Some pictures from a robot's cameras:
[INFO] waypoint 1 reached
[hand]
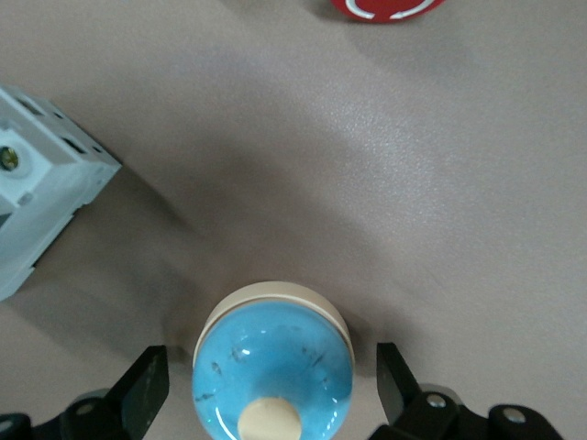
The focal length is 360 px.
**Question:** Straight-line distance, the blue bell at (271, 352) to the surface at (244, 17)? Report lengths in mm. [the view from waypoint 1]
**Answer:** roughly 115 mm

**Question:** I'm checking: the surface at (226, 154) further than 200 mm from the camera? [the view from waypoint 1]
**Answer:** no

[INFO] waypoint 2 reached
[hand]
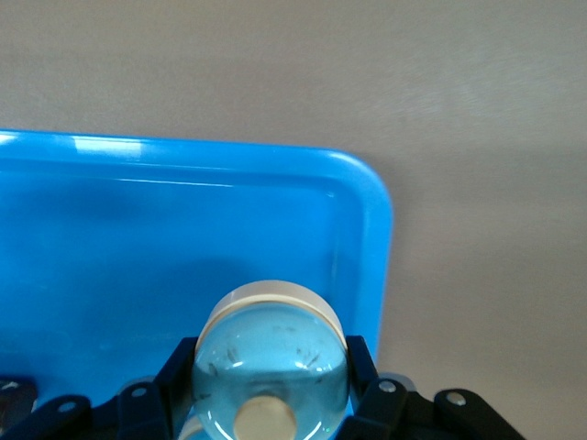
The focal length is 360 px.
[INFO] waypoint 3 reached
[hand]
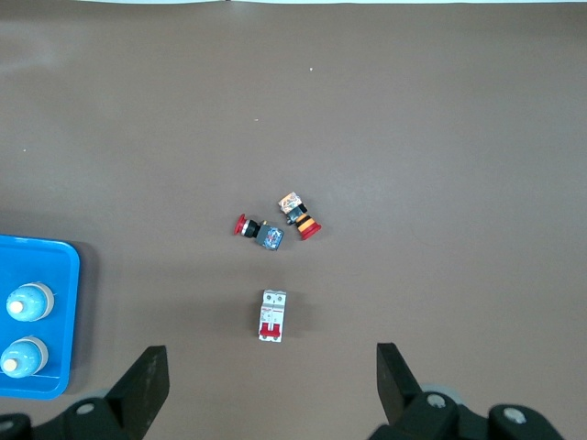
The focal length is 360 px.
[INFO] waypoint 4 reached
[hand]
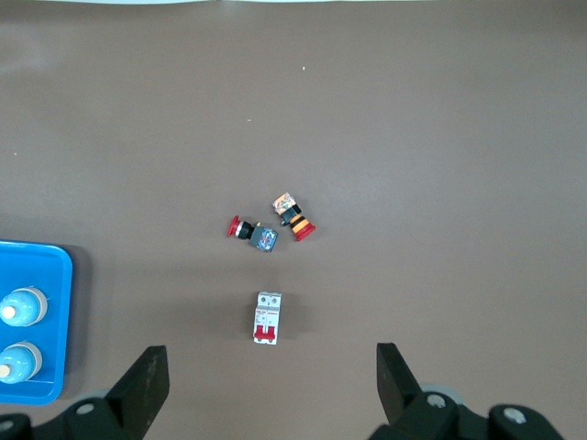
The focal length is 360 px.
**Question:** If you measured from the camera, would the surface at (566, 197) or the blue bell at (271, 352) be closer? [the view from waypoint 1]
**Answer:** the blue bell at (271, 352)

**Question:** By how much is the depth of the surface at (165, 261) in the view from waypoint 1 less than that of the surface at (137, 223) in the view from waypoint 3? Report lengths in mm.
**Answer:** 468 mm

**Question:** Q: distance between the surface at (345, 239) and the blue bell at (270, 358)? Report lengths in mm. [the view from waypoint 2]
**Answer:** roughly 99 mm

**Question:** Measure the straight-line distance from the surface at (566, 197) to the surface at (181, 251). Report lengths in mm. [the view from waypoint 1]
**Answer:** roughly 152 mm

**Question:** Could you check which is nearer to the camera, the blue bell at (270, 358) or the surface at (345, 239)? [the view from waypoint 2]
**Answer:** the blue bell at (270, 358)

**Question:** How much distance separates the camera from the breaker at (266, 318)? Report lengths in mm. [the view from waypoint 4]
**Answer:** roughly 538 mm

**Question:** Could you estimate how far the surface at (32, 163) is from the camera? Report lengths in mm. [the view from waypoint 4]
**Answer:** roughly 605 mm

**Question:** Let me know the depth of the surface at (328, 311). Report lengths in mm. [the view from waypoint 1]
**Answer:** roughly 137 mm

